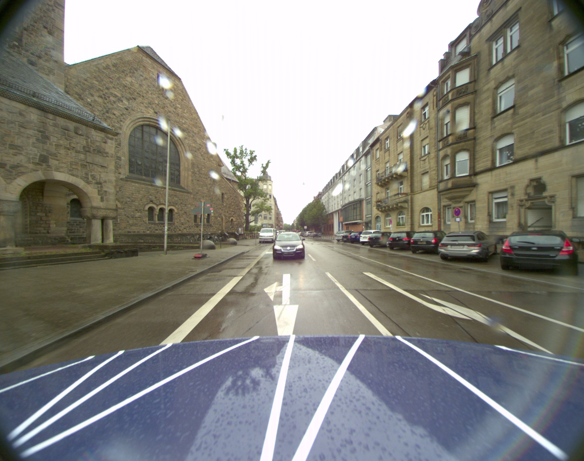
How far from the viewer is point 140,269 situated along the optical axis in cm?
828

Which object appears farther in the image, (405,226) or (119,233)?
(405,226)

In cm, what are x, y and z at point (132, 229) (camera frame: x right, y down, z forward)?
(-1431, -28, 1831)

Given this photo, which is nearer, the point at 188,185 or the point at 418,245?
the point at 418,245

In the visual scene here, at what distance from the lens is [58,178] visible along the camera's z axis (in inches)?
361

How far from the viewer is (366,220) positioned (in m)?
36.0

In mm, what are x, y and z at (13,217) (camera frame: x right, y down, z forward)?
(-11005, -620, 8066)

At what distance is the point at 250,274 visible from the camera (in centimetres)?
795

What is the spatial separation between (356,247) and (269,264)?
12467 mm

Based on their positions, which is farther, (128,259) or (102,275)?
(128,259)

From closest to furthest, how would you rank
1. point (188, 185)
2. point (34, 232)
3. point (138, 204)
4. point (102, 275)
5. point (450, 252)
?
point (102, 275)
point (450, 252)
point (34, 232)
point (138, 204)
point (188, 185)

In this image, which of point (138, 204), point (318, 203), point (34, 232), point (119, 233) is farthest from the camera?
point (318, 203)

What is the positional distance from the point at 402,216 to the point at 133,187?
29796mm

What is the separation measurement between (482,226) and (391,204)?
36.0 feet

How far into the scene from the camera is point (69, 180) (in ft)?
31.2

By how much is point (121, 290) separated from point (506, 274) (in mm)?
12856

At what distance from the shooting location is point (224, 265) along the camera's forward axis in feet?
33.8

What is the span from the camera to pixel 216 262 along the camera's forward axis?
10.5 m

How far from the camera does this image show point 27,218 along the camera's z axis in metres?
11.8

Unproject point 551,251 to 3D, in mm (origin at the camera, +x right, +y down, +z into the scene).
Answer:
(8403, 627, 6678)

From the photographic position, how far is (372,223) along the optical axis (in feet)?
114

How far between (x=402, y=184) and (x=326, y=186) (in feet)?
157

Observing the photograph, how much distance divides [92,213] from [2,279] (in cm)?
469
